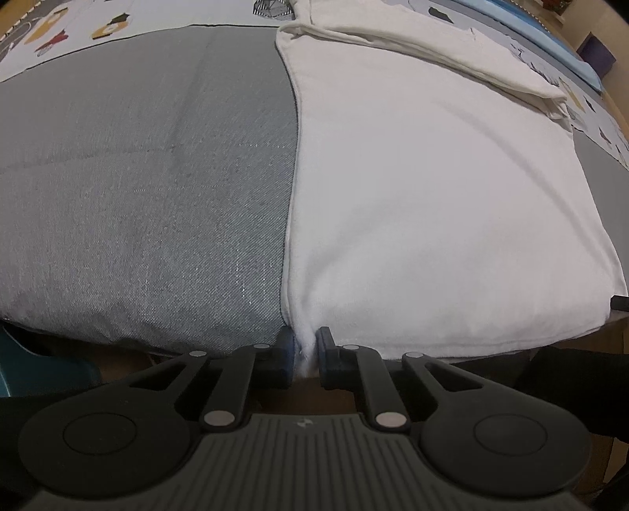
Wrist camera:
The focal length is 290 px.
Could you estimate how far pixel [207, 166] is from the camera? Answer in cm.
I'd estimate 19.2 centimetres.
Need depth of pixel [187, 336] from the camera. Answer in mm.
I'd estimate 159 millimetres.
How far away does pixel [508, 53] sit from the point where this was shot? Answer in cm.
The camera is 38.3 centimetres from pixel [508, 53].
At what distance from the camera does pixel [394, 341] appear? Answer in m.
Roughly 0.161 metres.
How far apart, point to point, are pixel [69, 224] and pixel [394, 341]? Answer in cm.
Estimated: 24.0 centimetres.
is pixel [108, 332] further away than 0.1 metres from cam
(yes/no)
Yes.
